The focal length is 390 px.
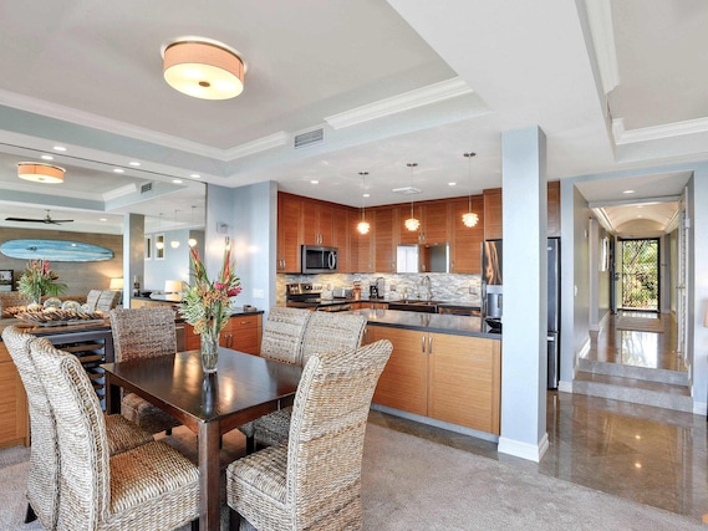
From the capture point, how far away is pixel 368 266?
271 inches

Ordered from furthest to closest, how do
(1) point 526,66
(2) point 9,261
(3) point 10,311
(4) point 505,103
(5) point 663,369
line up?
(2) point 9,261, (5) point 663,369, (3) point 10,311, (4) point 505,103, (1) point 526,66

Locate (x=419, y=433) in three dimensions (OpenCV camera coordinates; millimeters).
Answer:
(553, 1420, 3308)

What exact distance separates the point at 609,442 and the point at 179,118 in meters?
4.58

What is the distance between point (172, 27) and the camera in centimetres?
215

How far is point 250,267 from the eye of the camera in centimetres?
503

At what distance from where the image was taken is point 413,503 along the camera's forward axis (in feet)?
7.50

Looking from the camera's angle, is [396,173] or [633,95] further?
[396,173]

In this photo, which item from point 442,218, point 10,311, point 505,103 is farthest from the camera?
point 442,218

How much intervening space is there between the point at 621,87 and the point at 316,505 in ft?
11.0

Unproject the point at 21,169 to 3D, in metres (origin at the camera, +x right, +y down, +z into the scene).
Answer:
(-3.85, -1.11, 4.35)

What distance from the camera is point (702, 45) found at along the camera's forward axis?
2.39 m

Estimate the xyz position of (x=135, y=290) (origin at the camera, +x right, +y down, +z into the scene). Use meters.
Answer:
(-4.11, 0.47, 7.13)

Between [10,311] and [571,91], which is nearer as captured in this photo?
[571,91]

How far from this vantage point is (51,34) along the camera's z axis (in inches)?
85.8

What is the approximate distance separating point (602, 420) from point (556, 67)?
3.23 metres

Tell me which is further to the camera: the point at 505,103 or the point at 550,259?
the point at 550,259

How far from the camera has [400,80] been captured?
2759 mm

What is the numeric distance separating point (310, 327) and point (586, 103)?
234 cm

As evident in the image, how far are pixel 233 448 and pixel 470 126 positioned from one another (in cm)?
301

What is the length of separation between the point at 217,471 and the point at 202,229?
904cm

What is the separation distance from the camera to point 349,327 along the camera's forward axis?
2.58 metres

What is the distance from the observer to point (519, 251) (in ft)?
9.72
